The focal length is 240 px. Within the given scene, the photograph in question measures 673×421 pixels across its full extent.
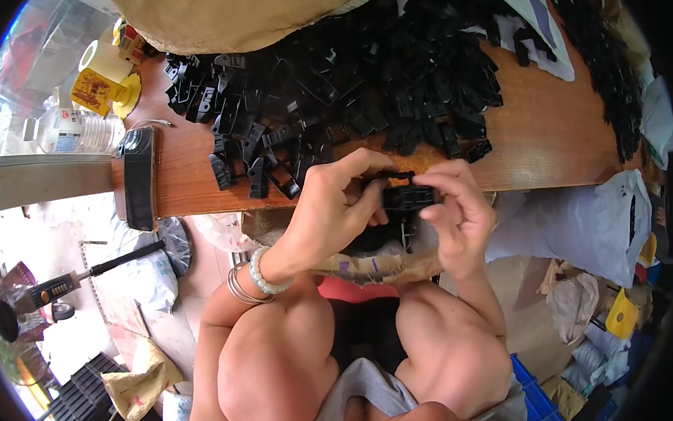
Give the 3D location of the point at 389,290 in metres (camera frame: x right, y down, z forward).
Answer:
(0.129, 0.192, 0.532)

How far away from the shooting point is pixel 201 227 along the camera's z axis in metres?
0.59

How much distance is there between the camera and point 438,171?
0.18 m

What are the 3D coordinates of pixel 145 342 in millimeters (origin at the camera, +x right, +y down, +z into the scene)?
(-1246, 897, 981)

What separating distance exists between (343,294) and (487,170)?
380 mm

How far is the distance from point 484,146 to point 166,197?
0.45 metres

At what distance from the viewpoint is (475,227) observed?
6.80 inches

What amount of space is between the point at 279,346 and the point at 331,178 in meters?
0.15

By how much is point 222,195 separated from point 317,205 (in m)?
0.17

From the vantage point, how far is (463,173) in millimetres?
178

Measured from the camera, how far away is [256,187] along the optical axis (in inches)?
10.23

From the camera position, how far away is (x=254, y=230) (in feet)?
1.06

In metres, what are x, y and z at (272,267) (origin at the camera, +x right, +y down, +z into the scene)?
(-0.060, 0.054, 0.211)

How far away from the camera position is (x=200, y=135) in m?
0.27

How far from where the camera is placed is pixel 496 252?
30.26 inches

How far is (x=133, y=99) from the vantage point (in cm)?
25.4
